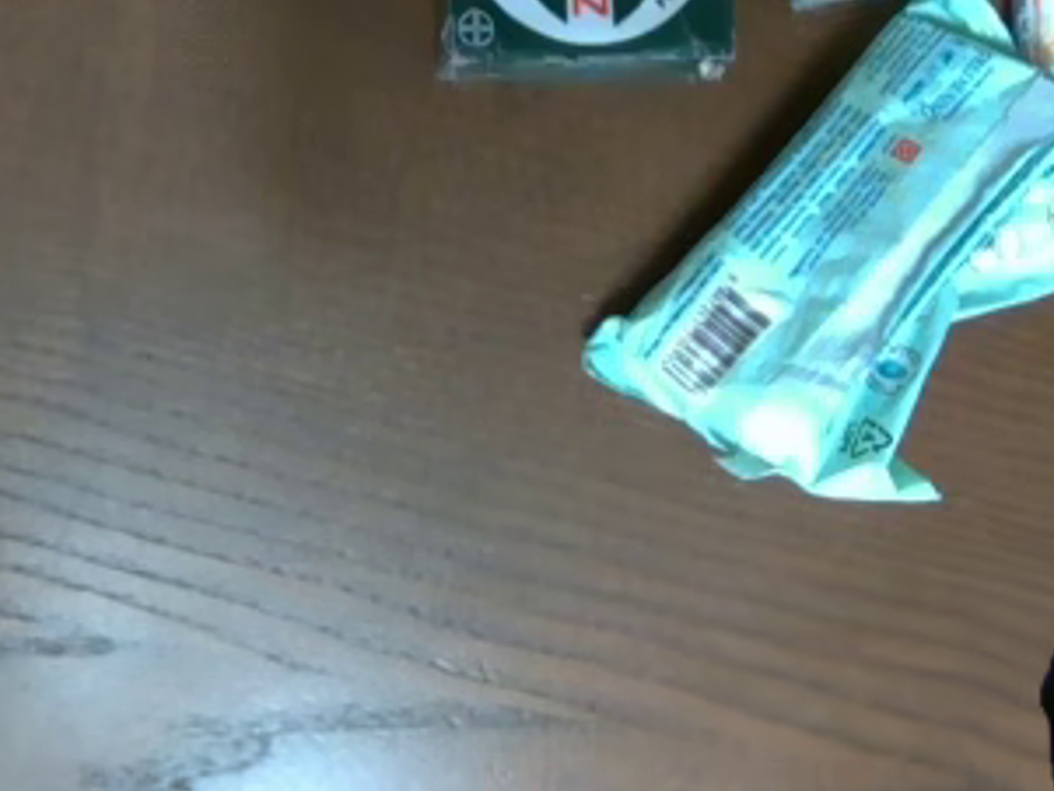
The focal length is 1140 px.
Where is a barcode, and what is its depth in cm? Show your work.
Position in the image: (737, 323)
Opposite edges: (677, 381), (747, 303)
Size in the image = √((747 - 677)² + (381 - 303)²) = 105 px
Real size ≈ 2.3 cm
Depth = focal length × real size / size in the image = 1140 × 2.3 / 105 = 25.0 cm
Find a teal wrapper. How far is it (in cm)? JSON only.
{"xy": [954, 197], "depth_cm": 24.1}
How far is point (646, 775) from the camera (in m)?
0.27
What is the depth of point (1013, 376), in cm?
28.2
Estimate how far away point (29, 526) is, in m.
0.25
